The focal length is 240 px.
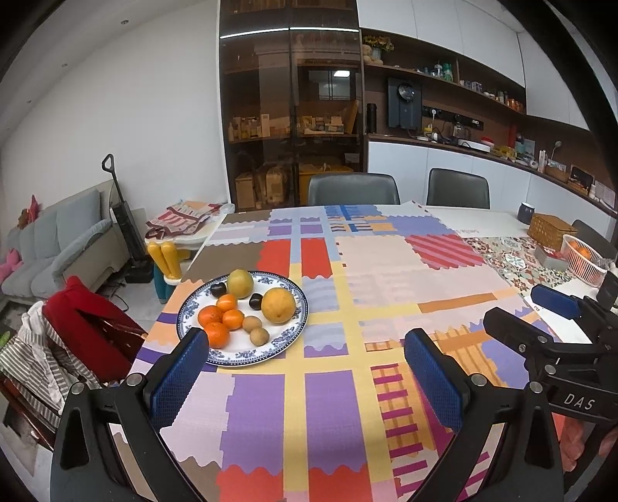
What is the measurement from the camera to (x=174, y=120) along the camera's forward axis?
136.5cm

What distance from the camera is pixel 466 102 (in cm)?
133.2

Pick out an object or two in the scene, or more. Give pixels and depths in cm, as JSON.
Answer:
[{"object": "patchwork tablecloth", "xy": [347, 405], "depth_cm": 24.3}, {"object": "table", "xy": [386, 278], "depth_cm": 45.8}, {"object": "large orange", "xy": [278, 304], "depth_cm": 34.1}, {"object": "pear", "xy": [240, 284], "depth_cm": 39.8}, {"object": "plate", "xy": [287, 343], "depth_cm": 31.4}]

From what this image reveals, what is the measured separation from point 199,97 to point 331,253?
1649mm

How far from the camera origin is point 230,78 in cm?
107.6

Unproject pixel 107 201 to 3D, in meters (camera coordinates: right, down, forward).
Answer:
(-1.715, -0.531, 1.469)

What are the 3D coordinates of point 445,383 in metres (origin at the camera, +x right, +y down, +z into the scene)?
(0.050, 0.043, 0.067)

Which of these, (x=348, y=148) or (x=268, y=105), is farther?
(x=348, y=148)

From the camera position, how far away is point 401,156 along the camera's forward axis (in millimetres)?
1231

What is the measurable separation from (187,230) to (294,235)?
985 millimetres

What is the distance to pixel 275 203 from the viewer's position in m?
1.569

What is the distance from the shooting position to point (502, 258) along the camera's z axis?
0.504 m

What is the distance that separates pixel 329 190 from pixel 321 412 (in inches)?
31.04

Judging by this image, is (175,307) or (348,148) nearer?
(175,307)

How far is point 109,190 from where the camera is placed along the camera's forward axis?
1450 millimetres

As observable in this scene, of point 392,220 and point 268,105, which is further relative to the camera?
point 268,105

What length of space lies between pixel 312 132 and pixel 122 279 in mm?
2046

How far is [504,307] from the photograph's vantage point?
349 millimetres
